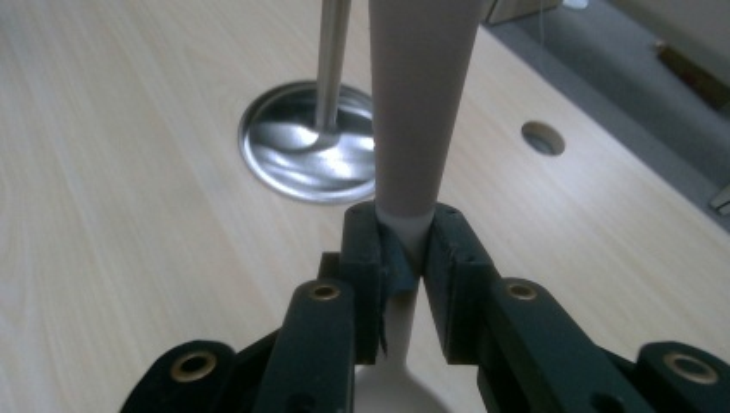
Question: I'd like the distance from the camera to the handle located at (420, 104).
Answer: 6.4 cm.

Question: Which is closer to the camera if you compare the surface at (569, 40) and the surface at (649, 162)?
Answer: The surface at (649, 162).

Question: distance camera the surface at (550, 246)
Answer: 31.4 cm.

